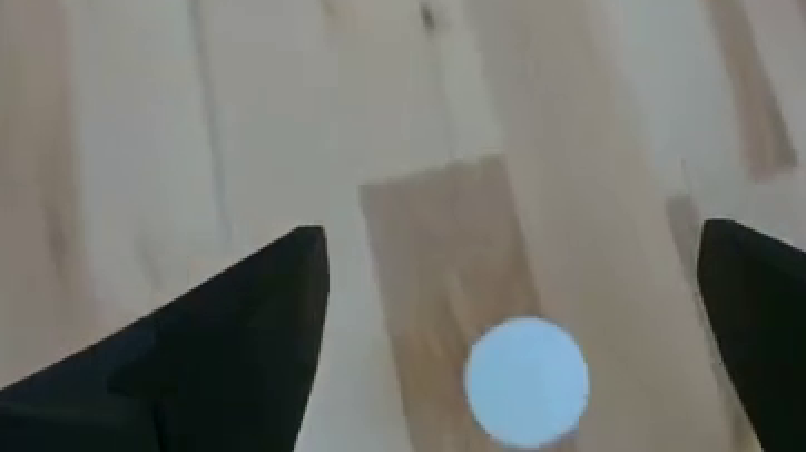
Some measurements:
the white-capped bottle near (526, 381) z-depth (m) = 0.160
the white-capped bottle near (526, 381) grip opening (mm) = 28
